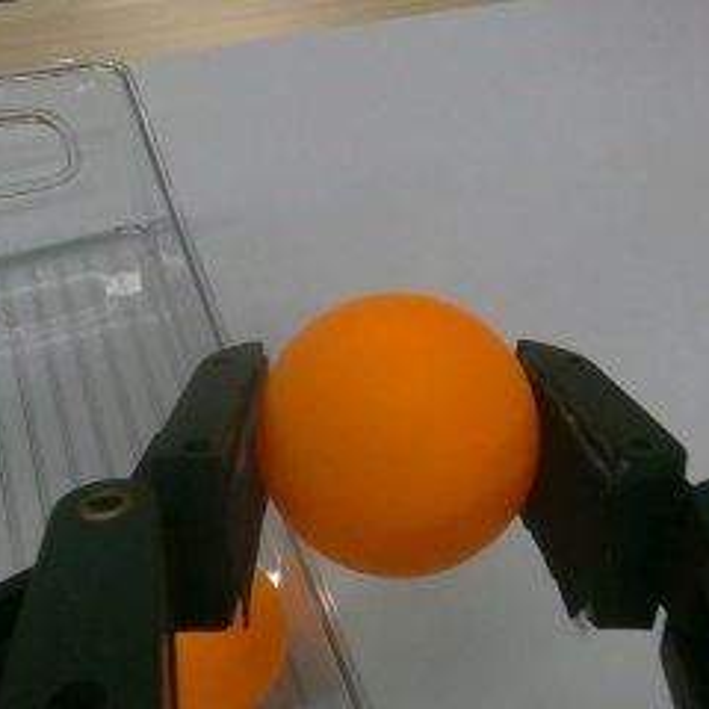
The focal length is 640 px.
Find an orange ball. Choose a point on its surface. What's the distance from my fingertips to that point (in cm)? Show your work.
Where the fingertips would meet: pixel (382, 397), depth ≈ 11.4 cm
Orange ball: pixel (400, 435), depth ≈ 7.1 cm
Ahead = object depth - fingertip depth = 7.1 - 11.4 = -4.3 cm
Right of the fingertips ≈ -0.2 cm
Down from the fingertips ≈ 0.2 cm
Distance = sqrt(ahead^2 + right^2 + down^2) = sqrt((-4.3)^2 + (-0.2)^2 + 0.2^2) = 4.3 cm
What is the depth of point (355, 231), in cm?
27.2
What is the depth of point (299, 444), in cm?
7.6
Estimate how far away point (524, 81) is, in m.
0.337
